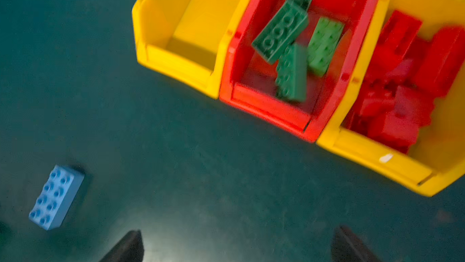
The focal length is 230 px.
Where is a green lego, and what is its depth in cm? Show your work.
Location: (325, 39)
Edge pixels: (312, 71), (333, 20)
Span in pixels = sqrt((333 - 312)^2 + (71 - 20)^2) = 55 px
Real span: about 6.6 cm
Distance from the camera = focal length * real span / span in pixels = 230 * 6.6 / 55 = 27.6 cm
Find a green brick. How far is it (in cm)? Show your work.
Location: (289, 21)
Edge pixels: (269, 22), (292, 41)
Span in pixels = sqrt((292 - 269)^2 + (41 - 22)^2) = 30 px
Real span: about 3.7 cm
Distance from the camera = focal length * real span / span in pixels = 230 * 3.7 / 30 = 28.4 cm
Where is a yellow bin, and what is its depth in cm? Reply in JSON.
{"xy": [455, 143], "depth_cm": 21.0}
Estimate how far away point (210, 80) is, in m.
0.263
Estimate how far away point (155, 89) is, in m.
0.320
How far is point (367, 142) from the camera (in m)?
0.228
